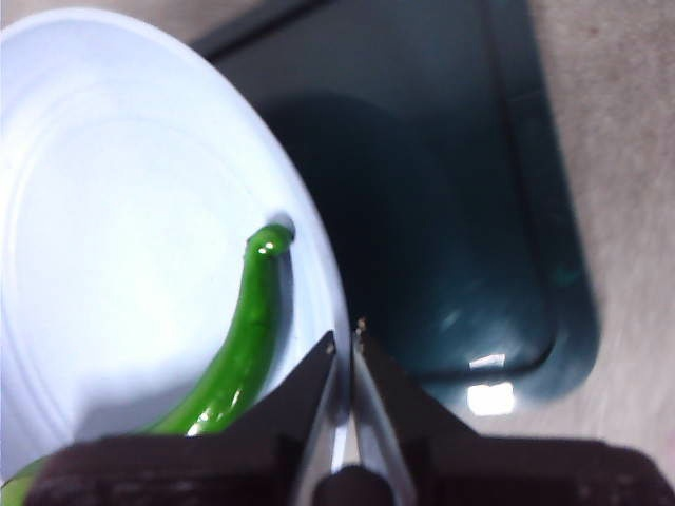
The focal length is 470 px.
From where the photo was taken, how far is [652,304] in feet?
0.47

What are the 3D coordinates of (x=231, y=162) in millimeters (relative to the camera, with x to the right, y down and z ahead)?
(-36, -28, 149)

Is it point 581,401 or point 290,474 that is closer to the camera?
point 290,474

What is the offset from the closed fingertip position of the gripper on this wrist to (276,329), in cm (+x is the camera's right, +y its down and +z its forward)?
(-2.2, -0.1, 2.0)

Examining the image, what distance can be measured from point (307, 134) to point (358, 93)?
0.03 m

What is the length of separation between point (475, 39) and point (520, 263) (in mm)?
75

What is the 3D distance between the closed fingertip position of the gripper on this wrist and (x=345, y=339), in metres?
0.01

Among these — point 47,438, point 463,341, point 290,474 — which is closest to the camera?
point 290,474

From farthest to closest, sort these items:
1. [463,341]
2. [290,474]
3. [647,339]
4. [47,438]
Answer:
[47,438] > [463,341] > [647,339] > [290,474]

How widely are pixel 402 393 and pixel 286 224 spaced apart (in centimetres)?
7.0

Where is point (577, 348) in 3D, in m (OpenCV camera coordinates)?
(0.072, 0.030, 0.149)

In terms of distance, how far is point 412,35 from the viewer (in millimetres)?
166

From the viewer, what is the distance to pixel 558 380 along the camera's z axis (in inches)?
6.11

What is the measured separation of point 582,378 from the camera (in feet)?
0.50

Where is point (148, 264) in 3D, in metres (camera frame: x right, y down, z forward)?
(-0.073, 0.005, 0.176)

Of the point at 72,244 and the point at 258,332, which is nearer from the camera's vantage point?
the point at 258,332

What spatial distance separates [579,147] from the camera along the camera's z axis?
0.15 meters

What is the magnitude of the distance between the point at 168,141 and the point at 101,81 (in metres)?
0.03

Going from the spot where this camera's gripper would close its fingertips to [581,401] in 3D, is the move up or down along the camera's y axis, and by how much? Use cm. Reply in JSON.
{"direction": "down", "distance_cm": 2.3}

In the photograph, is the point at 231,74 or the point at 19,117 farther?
the point at 231,74

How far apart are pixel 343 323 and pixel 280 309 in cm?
4.0

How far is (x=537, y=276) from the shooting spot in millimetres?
153

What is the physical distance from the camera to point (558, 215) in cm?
14.8

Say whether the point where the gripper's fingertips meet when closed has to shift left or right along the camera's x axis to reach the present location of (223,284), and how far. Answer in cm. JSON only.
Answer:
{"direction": "left", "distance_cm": 4.2}

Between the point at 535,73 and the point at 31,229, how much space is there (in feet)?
0.63

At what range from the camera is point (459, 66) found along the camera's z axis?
0.16 meters

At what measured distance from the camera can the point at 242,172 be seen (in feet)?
0.49
